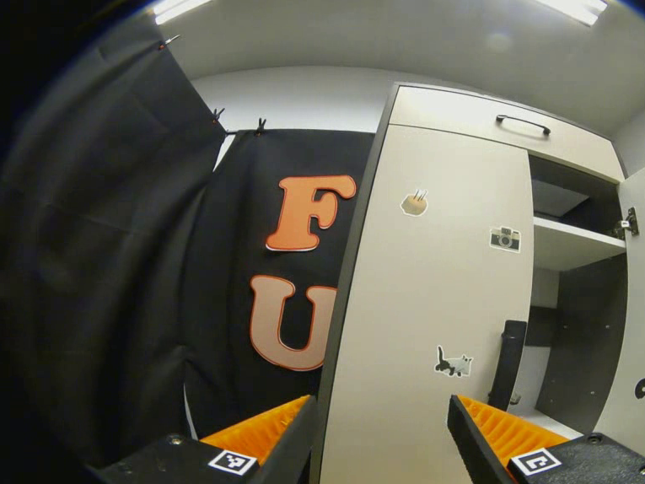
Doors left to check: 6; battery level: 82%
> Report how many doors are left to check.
There are 6 doors left to check.
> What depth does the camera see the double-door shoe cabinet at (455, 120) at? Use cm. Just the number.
43.3
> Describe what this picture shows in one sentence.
A gripper with orange pads is in front of a pale cabinet with one door open, beside black fabric with large letters on it.
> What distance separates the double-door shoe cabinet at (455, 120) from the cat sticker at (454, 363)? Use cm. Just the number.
49.1
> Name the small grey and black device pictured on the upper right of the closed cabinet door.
A camera
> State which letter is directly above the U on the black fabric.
The letter F
